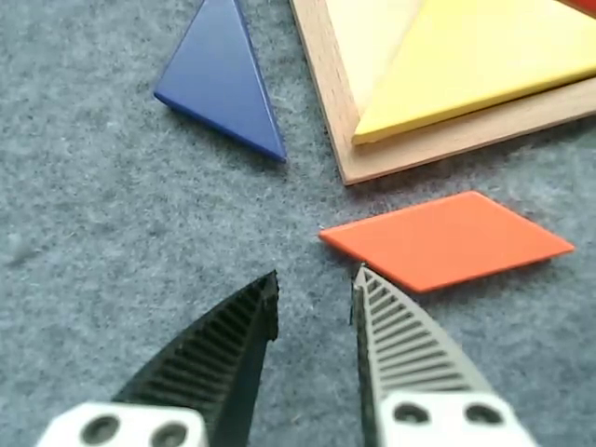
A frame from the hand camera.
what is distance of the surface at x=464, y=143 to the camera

12.6 cm

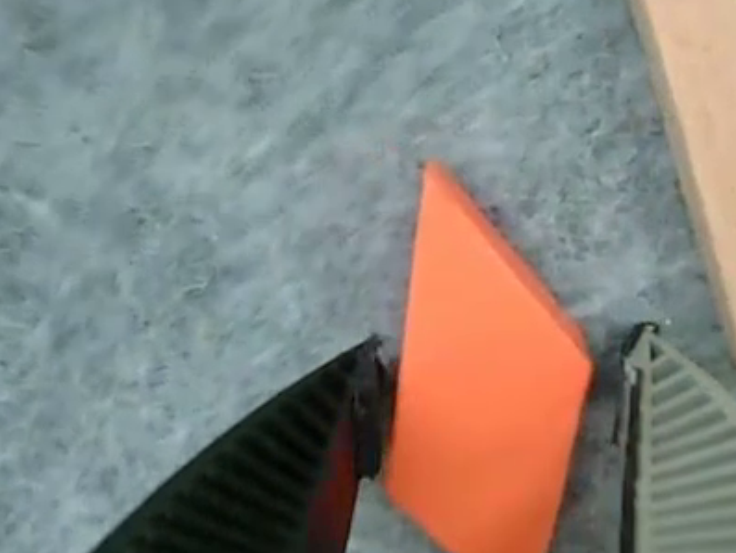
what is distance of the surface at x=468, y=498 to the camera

12.0 cm

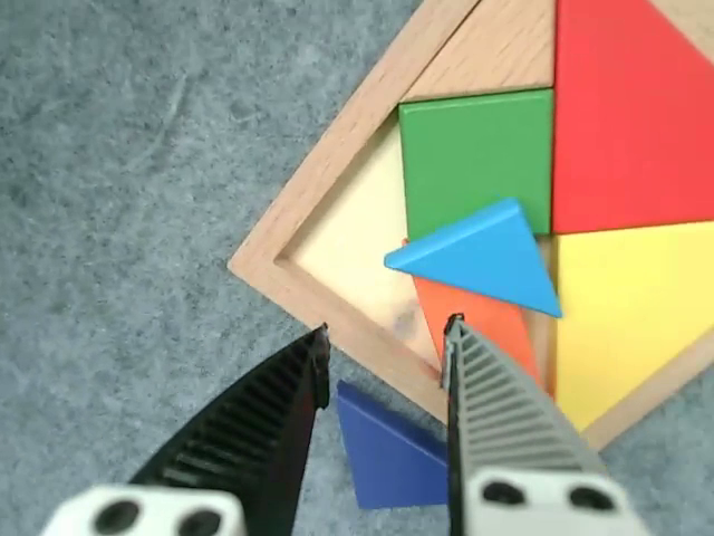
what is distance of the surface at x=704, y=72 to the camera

11.0 cm

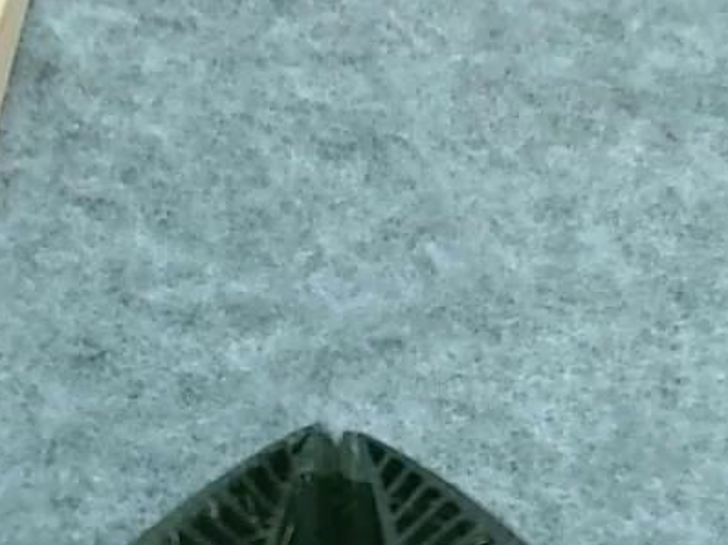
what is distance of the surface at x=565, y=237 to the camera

16.2 cm

